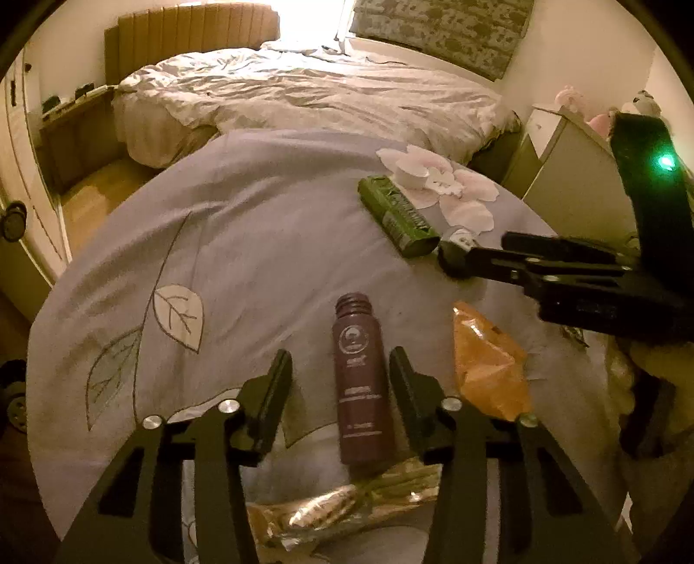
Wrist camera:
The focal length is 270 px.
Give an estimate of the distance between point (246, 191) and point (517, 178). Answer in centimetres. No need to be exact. 140 cm
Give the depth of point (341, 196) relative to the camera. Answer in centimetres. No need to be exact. 22 cm
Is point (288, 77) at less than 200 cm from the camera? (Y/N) Y
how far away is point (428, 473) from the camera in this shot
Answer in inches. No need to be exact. 4 in
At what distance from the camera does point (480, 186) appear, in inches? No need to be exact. 11 in
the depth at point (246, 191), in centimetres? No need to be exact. 20 cm
